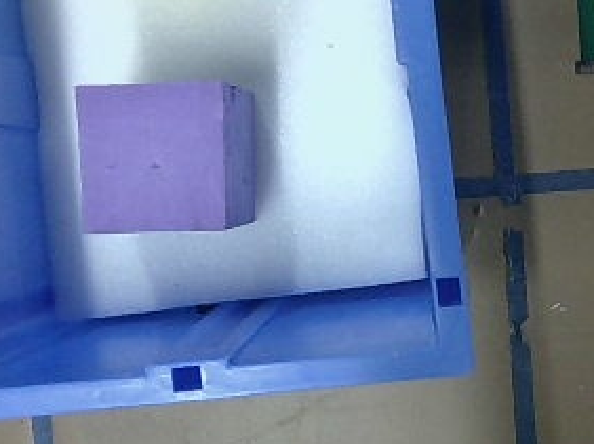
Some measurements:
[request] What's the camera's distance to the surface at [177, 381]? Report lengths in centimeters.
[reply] 35 centimeters
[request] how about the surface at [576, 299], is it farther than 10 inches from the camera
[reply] yes
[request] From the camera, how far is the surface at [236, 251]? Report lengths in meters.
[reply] 0.44 meters
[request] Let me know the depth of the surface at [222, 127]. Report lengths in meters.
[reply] 0.38 meters
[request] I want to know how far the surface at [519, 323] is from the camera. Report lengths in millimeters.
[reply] 463 millimeters
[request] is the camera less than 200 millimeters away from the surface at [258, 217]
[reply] no
